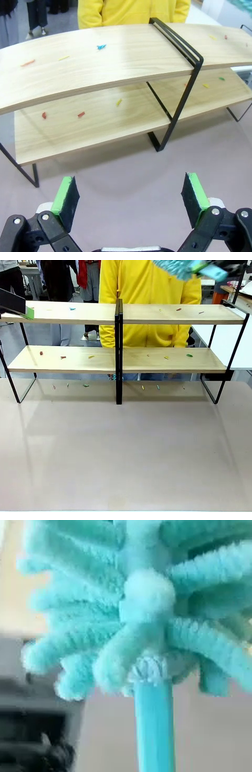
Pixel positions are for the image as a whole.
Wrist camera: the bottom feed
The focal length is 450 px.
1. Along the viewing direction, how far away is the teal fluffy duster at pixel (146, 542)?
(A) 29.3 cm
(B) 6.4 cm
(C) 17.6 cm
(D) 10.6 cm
D
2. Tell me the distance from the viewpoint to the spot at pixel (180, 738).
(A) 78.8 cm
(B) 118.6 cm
A
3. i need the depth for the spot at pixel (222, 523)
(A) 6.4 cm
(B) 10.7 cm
B
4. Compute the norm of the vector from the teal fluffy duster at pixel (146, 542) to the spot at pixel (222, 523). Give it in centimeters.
2.0 cm.
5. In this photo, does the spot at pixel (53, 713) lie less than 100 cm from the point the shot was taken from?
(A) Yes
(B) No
B
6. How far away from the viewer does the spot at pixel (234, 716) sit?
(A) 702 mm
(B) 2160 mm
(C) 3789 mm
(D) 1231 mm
A
